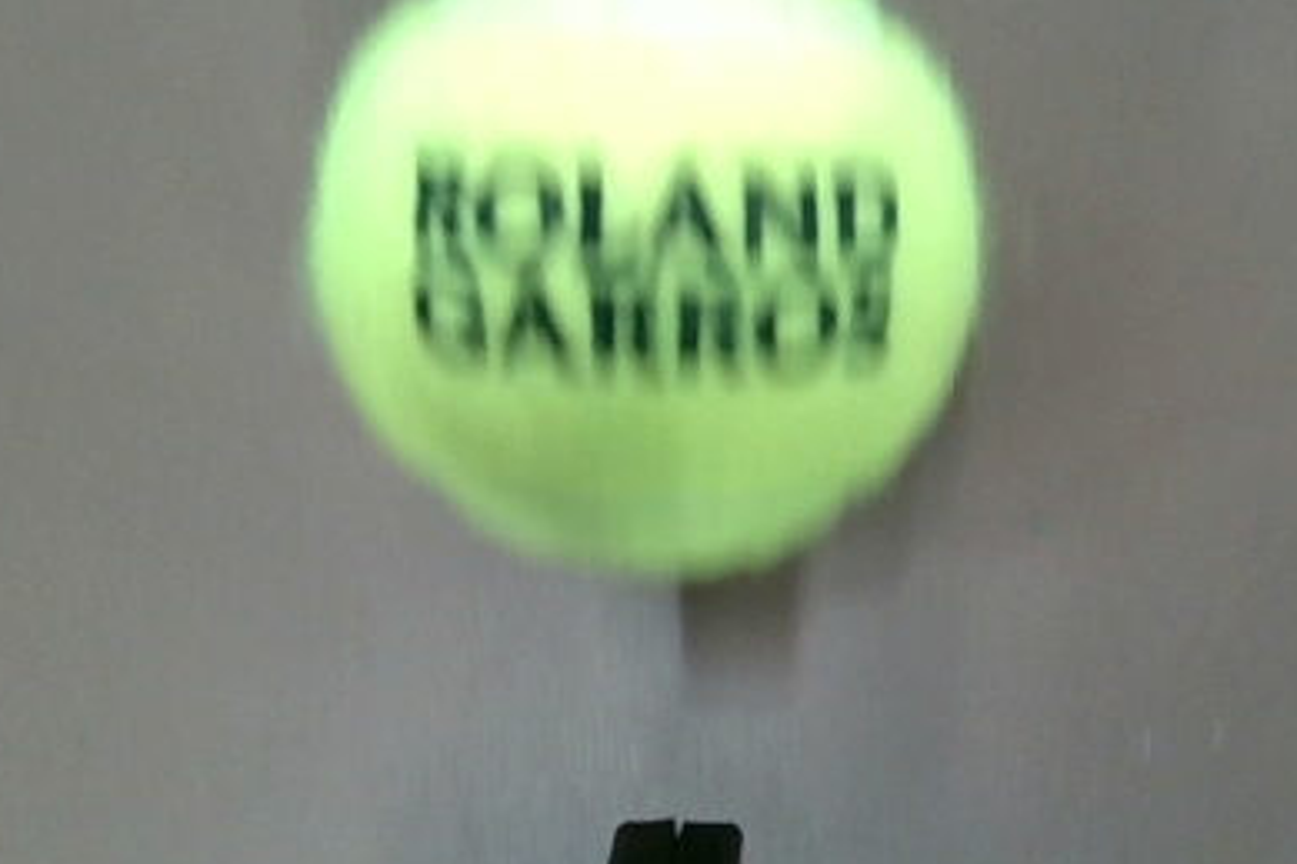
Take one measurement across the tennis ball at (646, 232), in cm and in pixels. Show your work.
Physical size: about 6.4 cm
Endpoints: (318, 170), (977, 295)
Size in the image = sqrt((977 - 318)^2 + (295 - 170)^2) = 671 px
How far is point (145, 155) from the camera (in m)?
0.166
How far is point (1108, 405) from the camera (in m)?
0.177
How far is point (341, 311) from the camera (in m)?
0.122
